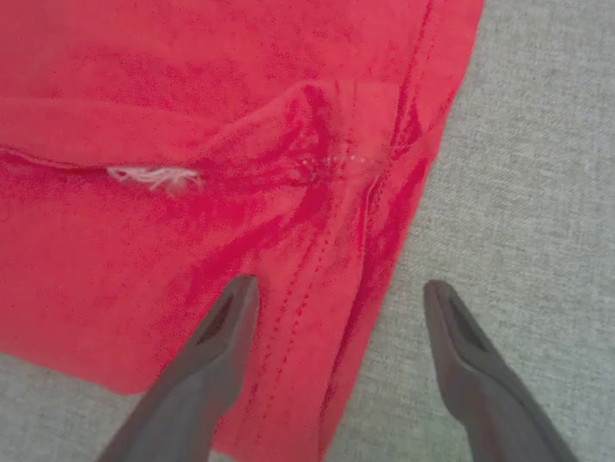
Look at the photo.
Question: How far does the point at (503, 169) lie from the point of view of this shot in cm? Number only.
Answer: 13.0

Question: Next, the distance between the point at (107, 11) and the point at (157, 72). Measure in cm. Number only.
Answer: 3.3

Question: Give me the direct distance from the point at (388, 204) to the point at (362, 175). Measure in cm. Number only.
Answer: 1.2

